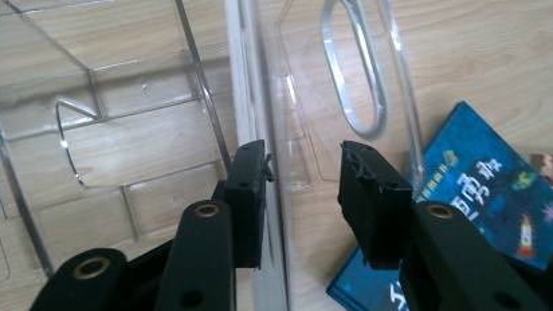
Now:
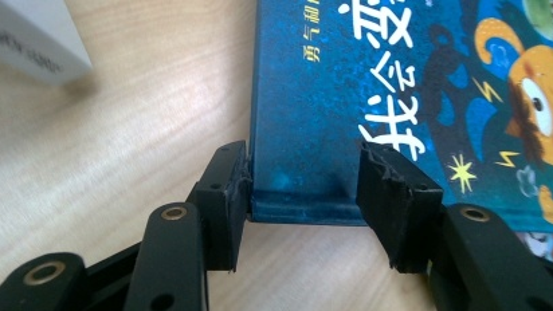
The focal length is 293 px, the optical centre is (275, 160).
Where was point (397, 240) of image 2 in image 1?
on the gripper
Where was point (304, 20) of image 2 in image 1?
hidden
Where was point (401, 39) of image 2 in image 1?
hidden
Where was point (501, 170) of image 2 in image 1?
out of view
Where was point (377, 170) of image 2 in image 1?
on the gripper
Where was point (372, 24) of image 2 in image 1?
hidden
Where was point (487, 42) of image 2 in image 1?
hidden
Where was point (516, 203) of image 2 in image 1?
out of view
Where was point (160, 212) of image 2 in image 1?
on the gripper
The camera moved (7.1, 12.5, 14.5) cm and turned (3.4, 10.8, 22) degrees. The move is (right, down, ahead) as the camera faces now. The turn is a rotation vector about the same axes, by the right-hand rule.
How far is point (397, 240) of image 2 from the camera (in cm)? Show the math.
In image 1: it moves with the camera, so can't triangulate
Depth by eye ~ 7.8 cm
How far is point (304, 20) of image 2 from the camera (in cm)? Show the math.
In image 1: hidden, so can't triangulate
Depth by eye ~ 12.9 cm
